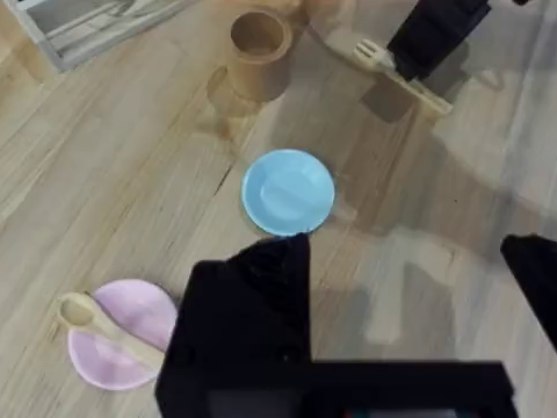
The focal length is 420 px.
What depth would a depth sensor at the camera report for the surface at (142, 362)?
approximately 317 mm

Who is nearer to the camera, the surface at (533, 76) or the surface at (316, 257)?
the surface at (316, 257)

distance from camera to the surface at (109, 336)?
approximately 315 mm

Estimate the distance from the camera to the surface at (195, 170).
approximately 378 mm

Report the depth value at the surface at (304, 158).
approximately 374 mm

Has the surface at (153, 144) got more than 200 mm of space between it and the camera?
yes

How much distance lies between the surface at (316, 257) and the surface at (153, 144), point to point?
approximately 174 mm

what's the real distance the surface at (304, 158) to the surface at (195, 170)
approximately 96 mm

